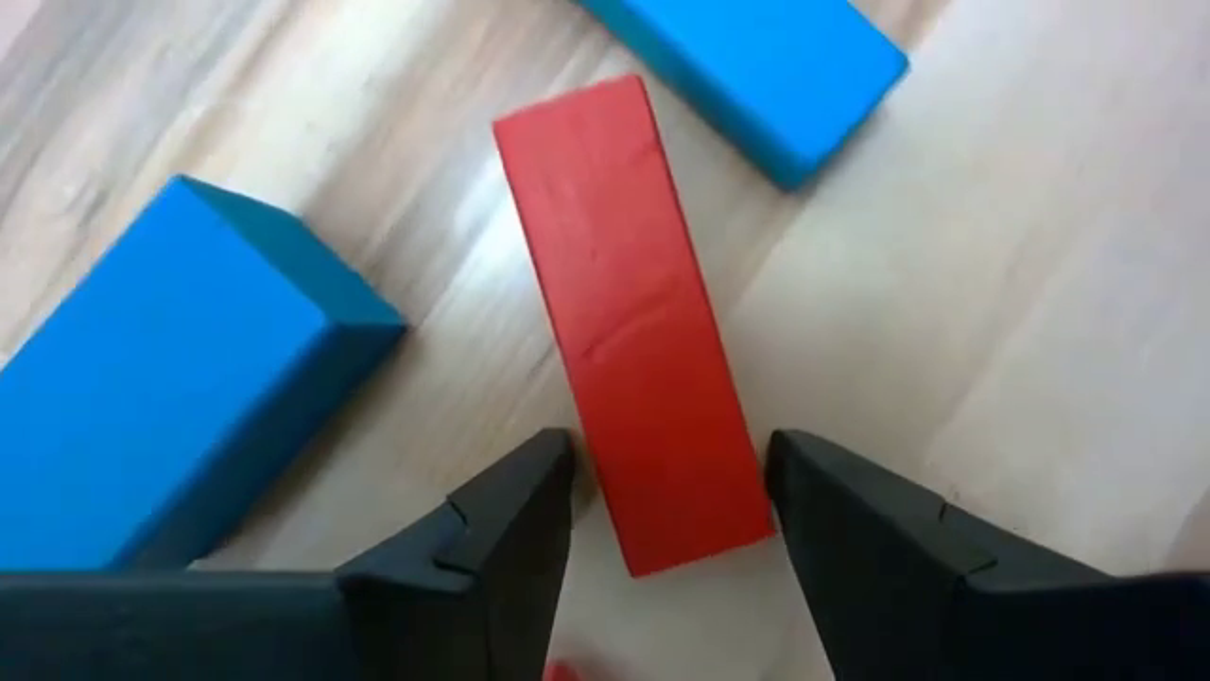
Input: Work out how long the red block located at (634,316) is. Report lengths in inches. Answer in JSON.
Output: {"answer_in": 3}
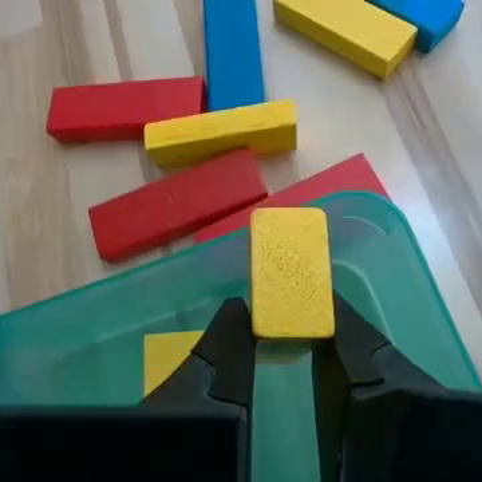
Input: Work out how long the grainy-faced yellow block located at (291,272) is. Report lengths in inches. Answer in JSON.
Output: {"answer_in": 1}
